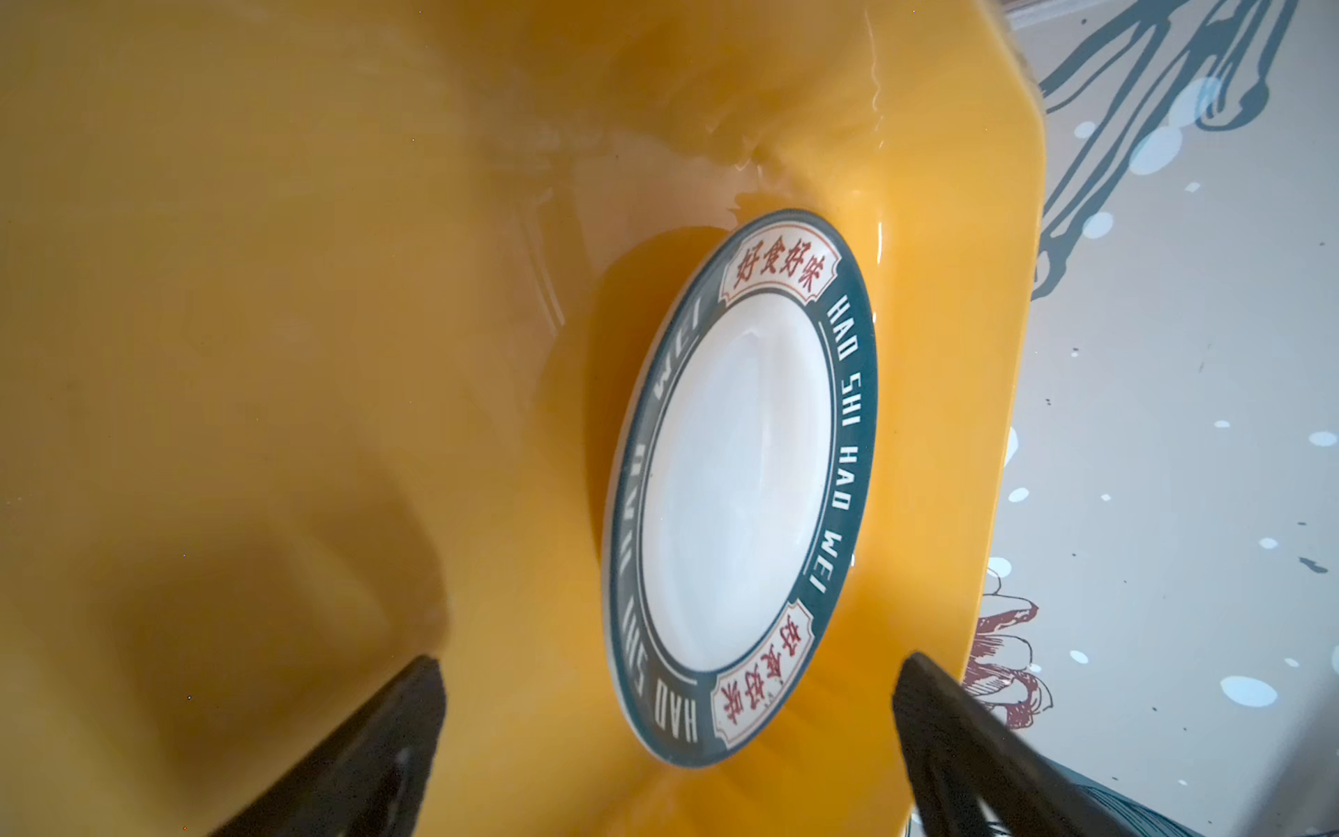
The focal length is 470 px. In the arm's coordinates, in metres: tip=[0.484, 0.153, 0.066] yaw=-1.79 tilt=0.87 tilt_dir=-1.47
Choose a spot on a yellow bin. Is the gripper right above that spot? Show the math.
Yellow bin: at (276, 271)
Where the gripper would land: (535, 590)
Offset right in the image ≈ -0.043 m
Offset up in the image ≈ 0.073 m
Image right, in the arm's axes = (cos(yaw), sin(yaw)) = (cos(-1.79), sin(-1.79)) = (-0.217, -0.976)
Image up, in the arm's axes = (-sin(yaw), cos(yaw)) = (0.976, -0.217)
Move = offset right · image right + offset up · image up = -0.043 · (-0.217, -0.976) + 0.073 · (0.976, -0.217) = (0.081, 0.026) m
Target = tip + move = (0.484, 0.153) + (0.081, 0.026) = (0.565, 0.179) m
Length of the move = √(0.081² + 0.026²) = 0.085 m
Lined up (within 0.02 m)? 0.085 ≥ 0.02, so no
